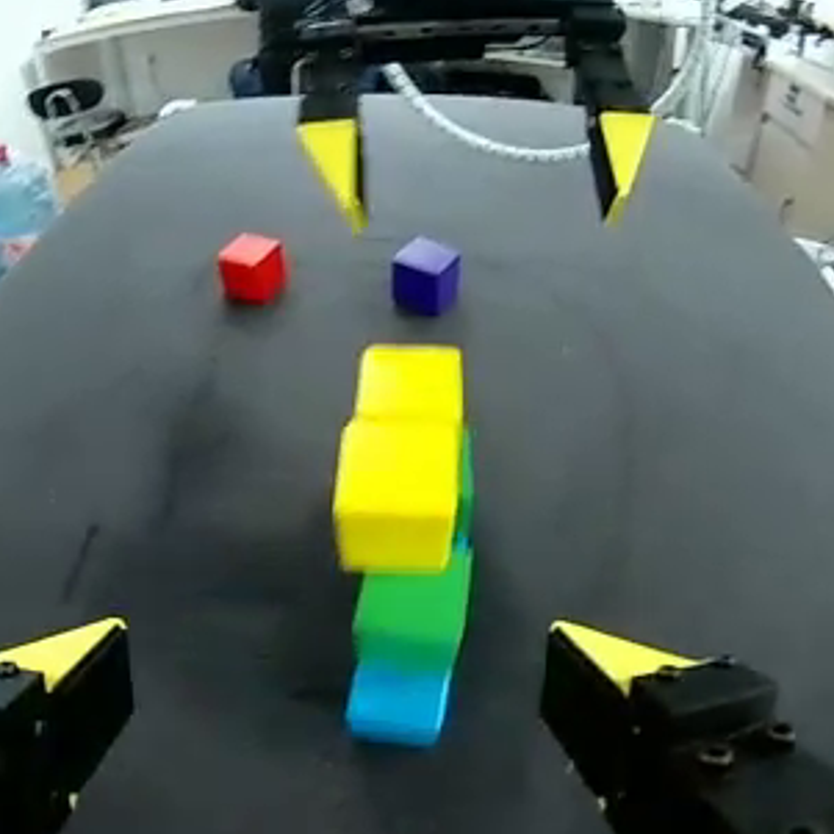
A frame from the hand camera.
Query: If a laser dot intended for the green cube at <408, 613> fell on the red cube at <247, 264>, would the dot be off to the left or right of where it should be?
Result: left
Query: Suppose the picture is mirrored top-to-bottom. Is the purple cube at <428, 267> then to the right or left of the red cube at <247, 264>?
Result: right
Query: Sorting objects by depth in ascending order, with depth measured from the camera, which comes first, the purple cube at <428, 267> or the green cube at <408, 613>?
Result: the green cube
